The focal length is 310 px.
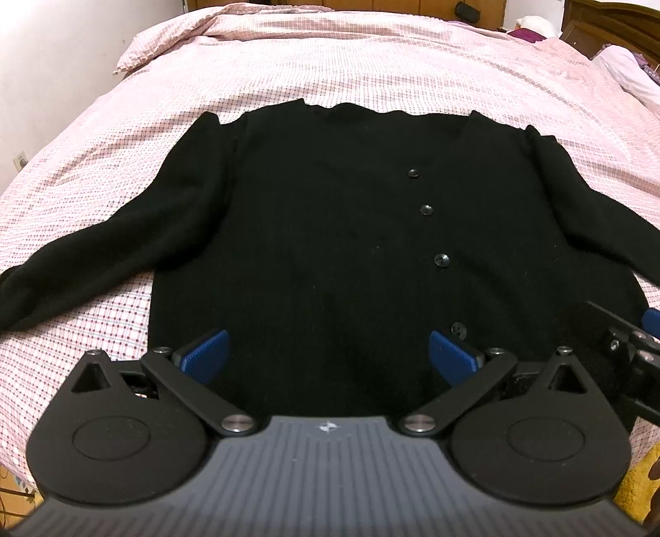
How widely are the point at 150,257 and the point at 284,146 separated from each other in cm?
18.3

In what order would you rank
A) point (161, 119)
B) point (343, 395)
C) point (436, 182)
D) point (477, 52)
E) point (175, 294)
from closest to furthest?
point (343, 395)
point (175, 294)
point (436, 182)
point (161, 119)
point (477, 52)

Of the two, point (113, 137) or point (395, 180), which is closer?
point (395, 180)

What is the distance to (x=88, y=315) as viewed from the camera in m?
0.191

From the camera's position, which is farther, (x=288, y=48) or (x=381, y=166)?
(x=288, y=48)

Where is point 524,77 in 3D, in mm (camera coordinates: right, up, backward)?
(478, 455, -553)

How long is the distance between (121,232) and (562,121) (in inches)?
26.48

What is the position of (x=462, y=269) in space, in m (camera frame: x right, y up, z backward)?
(0.097, -0.006, -0.214)

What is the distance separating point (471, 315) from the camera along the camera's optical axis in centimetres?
19.1

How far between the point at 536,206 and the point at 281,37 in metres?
0.859

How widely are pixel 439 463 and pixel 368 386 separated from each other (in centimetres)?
12.0

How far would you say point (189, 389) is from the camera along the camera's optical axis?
0.237ft

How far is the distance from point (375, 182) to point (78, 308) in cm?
28.7

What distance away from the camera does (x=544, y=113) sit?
1.381ft

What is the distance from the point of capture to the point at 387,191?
0.265 m

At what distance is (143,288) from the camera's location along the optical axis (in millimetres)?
207

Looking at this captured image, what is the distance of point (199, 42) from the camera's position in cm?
73.2

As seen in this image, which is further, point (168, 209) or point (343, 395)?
point (168, 209)

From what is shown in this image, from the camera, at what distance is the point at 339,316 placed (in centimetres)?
19.1

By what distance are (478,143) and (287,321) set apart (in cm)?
30.3

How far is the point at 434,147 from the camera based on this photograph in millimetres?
319

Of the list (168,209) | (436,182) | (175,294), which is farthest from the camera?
(436,182)

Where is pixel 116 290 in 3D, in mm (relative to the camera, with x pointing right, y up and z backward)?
(-172, -23, -205)
